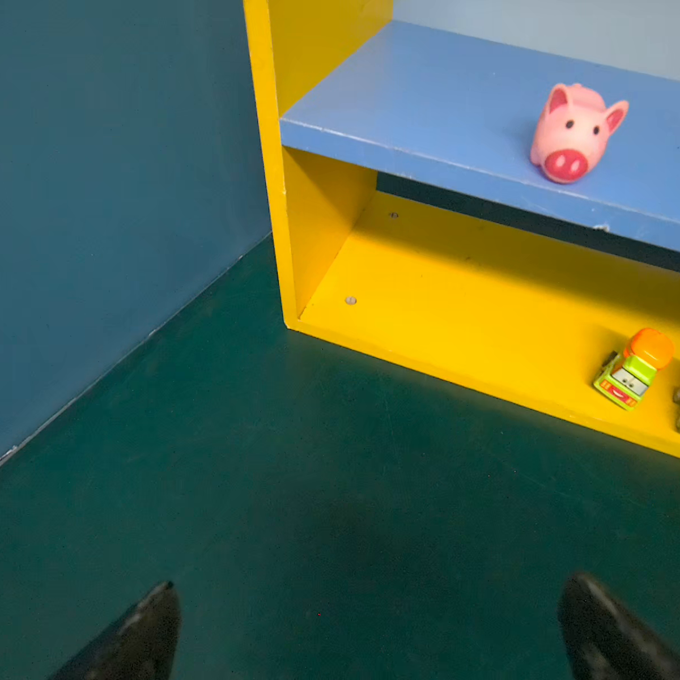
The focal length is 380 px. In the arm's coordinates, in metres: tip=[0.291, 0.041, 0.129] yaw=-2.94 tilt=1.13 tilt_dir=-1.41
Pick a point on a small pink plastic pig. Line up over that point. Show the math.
Small pink plastic pig: at (577, 123)
Where the gripper would land: (342, 645)
Offset right in the image ≈ 0.089 m
Offset up in the image ≈ 0.158 m
Image right, in the arm's axes = (cos(yaw), sin(yaw)) = (cos(-2.94), sin(-2.94)) = (-0.980, -0.200)
Image up, in the arm's axes = (-sin(yaw), cos(yaw)) = (0.200, -0.980)
Move = offset right × image right + offset up × image up = 0.089 × (-0.980, -0.200) + 0.158 × (0.200, -0.980) = (-0.056, -0.173) m
New position = tip + move = (0.291, 0.041) + (-0.056, -0.173) = (0.235, -0.132) m
Length of the move = √((-0.056)² + (-0.173)²) = 0.182 m
Lined up already (within 0.02 m)? 0.182 ≥ 0.02, so no
